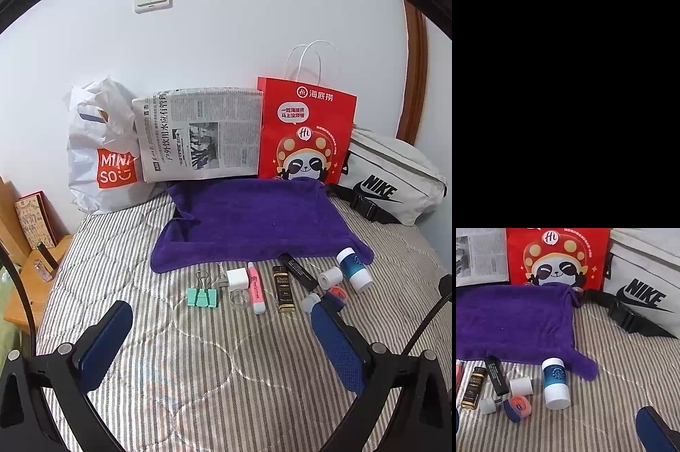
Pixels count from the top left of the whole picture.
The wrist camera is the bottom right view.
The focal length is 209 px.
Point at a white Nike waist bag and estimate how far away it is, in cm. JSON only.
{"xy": [672, 285], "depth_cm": 35.4}
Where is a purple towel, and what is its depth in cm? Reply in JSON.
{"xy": [495, 326], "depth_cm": 43.2}
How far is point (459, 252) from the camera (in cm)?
44.1
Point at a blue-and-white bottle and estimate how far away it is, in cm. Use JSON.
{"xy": [555, 382], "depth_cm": 29.7}
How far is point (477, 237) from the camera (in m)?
0.422
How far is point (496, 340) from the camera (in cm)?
40.3
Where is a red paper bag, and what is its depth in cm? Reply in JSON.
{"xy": [557, 238], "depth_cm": 41.7}
